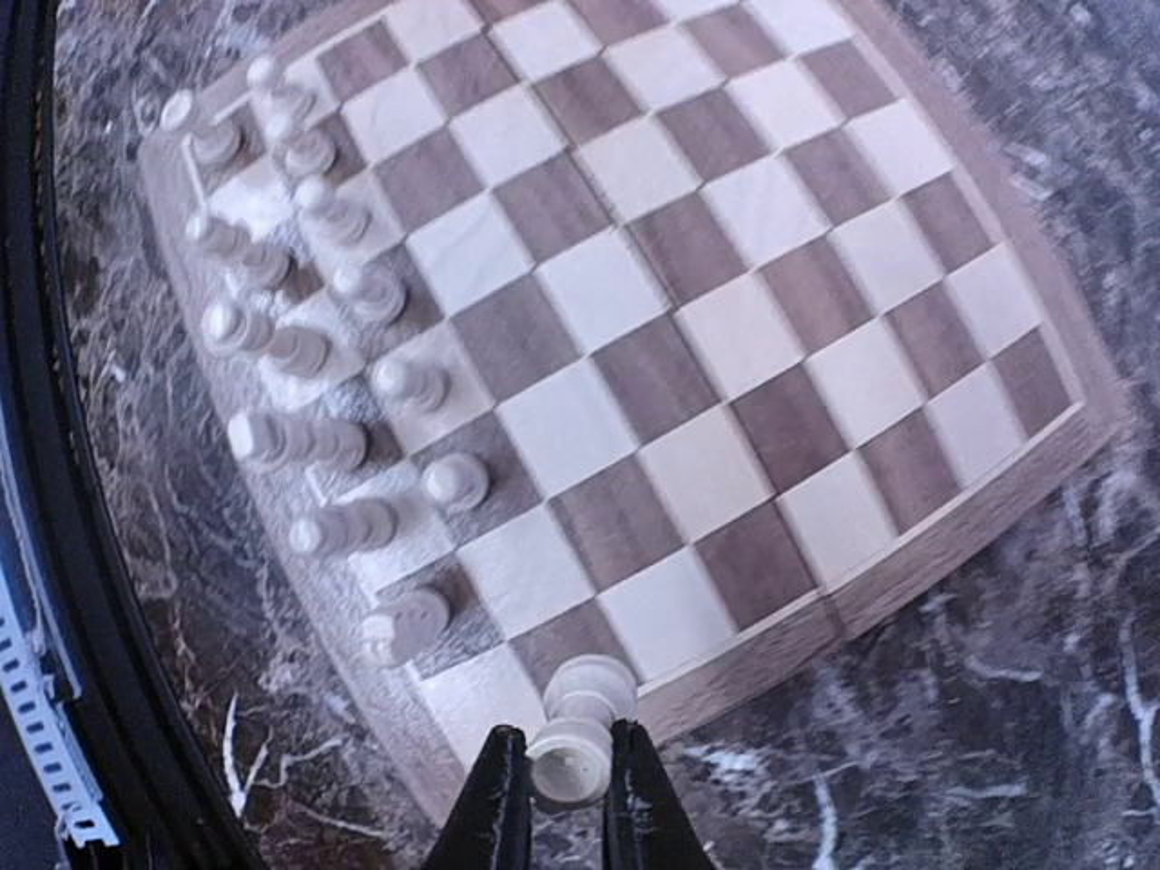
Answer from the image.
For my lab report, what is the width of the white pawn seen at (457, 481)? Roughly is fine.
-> 17 millimeters
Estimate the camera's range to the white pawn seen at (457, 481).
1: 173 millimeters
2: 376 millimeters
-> 1
